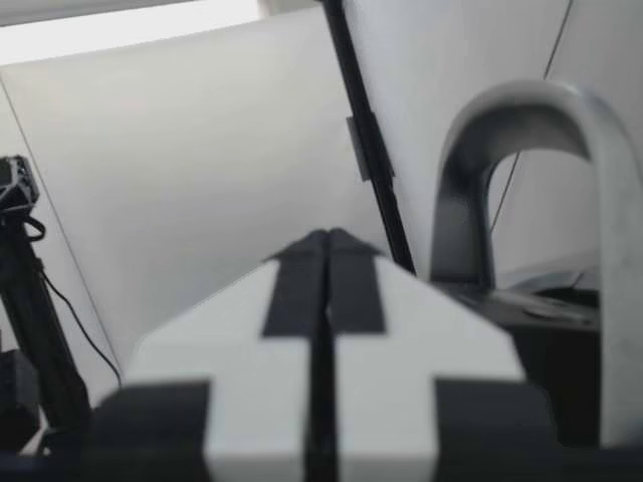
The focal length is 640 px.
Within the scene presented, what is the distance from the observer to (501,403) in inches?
2.47

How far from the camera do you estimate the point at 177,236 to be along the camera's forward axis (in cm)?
87.2

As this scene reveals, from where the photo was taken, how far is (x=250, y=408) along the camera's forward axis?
6.3cm

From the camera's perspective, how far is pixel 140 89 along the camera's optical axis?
85.4cm

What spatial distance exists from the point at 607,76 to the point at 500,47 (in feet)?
0.407

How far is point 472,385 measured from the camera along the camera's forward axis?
0.066 m

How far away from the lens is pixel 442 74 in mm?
651

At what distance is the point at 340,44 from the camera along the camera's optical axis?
84.4 centimetres

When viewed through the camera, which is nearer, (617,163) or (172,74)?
(617,163)

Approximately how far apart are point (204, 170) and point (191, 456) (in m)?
0.832

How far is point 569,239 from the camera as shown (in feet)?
1.715

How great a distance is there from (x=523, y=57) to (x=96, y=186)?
22.68 inches

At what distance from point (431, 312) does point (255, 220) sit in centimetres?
80.2

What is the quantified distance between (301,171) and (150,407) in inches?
32.29

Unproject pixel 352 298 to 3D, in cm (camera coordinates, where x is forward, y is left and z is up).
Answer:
(8.4, -0.4, -0.6)

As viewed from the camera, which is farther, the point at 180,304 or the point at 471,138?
the point at 180,304

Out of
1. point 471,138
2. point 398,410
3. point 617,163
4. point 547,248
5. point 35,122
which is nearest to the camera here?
point 398,410

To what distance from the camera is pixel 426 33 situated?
0.660 meters

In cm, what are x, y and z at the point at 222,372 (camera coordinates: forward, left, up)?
(6.8, 1.0, -1.3)

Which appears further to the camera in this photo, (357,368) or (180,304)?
(180,304)

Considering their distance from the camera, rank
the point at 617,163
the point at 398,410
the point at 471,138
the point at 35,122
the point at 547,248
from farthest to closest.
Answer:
1. the point at 35,122
2. the point at 547,248
3. the point at 471,138
4. the point at 617,163
5. the point at 398,410

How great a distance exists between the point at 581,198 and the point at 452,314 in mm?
464

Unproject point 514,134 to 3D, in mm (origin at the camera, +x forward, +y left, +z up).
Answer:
(211, -65, 38)
